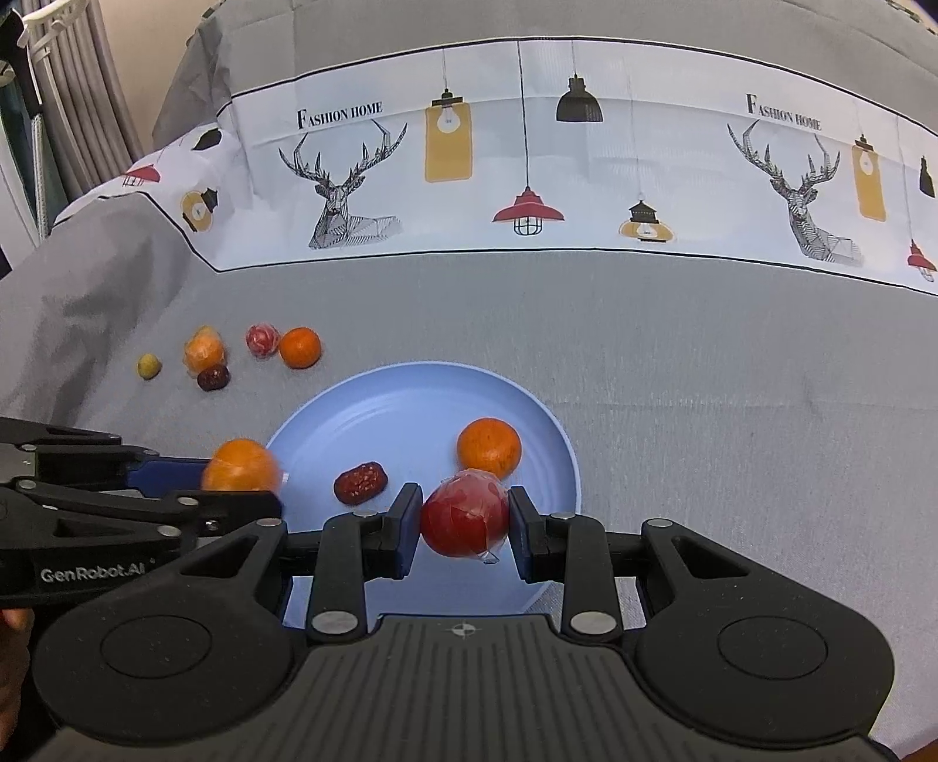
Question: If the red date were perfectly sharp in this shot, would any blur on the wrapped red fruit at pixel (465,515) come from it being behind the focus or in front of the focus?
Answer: In front of the focus

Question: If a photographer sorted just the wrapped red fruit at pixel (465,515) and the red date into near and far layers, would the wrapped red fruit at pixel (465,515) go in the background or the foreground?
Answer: The foreground

